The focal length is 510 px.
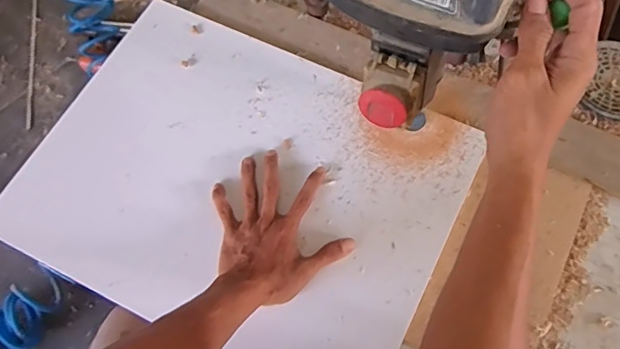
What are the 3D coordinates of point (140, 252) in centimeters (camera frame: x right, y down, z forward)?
(-20.2, 9.4, 63.9)

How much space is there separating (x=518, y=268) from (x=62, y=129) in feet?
2.005

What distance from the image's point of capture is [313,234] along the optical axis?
0.618 metres

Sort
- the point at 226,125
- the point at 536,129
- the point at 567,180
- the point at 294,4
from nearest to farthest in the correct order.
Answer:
the point at 536,129 → the point at 567,180 → the point at 226,125 → the point at 294,4

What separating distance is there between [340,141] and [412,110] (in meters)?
0.255

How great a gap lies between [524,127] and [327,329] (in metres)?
0.339

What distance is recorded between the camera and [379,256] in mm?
597

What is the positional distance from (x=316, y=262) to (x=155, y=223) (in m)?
0.213

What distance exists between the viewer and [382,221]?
0.613 metres

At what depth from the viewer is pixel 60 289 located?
0.883 m

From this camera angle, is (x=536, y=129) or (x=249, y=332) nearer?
(x=536, y=129)

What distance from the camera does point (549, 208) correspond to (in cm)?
60.6

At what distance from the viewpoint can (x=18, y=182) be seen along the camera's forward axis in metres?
0.691

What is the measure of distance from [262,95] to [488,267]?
0.432 metres

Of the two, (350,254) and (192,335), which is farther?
(350,254)

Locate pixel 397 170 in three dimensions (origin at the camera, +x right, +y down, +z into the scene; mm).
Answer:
(112, -5, 635)

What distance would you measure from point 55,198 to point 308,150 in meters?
0.318

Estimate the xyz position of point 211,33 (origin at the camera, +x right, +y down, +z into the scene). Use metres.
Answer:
(-0.138, -0.202, 0.751)

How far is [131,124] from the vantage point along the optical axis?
702 mm

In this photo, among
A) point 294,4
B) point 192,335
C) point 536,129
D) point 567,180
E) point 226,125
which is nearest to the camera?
point 536,129

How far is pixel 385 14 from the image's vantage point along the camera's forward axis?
361 mm

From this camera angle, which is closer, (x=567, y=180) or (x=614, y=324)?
(x=614, y=324)

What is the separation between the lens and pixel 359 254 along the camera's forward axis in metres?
0.600
